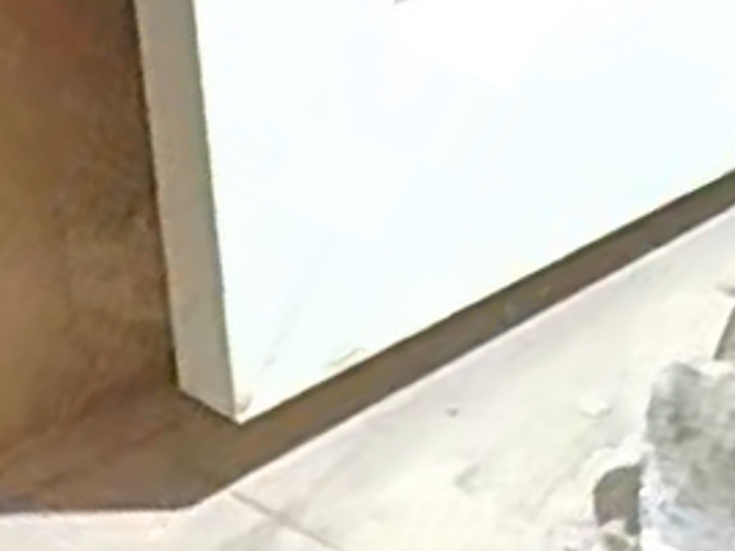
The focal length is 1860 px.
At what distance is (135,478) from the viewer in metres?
0.772

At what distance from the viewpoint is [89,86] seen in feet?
2.373

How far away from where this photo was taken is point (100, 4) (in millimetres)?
706

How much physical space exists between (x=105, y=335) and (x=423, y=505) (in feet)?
0.484

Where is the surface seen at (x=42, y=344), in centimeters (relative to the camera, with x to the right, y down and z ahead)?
(-13.2, 2.8, 76.3)

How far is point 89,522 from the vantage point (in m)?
0.764

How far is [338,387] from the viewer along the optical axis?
0.791 meters

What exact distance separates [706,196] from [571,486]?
0.274 meters

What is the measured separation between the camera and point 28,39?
71.3cm

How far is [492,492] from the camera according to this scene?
29.77 inches

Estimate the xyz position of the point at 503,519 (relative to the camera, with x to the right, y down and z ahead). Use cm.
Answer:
(5.4, 9.8, 73.8)

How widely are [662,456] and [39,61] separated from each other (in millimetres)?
285

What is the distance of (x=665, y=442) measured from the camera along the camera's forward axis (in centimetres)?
72.2

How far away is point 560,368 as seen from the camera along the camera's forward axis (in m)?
0.846

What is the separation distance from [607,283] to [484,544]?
8.52 inches

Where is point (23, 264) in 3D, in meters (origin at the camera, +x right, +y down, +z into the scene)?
(-0.138, -0.004, 0.752)
